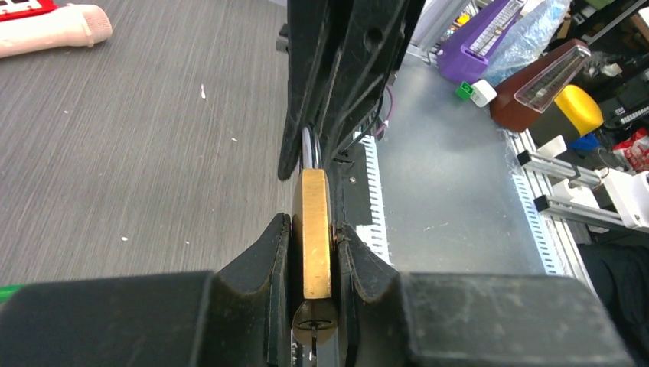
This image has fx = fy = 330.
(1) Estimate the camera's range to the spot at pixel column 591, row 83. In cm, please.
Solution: 272 centimeters
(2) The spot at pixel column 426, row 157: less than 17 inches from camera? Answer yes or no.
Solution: no
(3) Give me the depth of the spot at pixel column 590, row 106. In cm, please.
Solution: 239 centimeters
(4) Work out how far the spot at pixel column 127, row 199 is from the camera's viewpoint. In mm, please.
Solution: 366 millimeters
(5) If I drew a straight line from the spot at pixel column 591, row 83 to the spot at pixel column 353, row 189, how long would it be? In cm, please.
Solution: 323 centimeters
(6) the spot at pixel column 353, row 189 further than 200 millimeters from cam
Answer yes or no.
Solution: yes
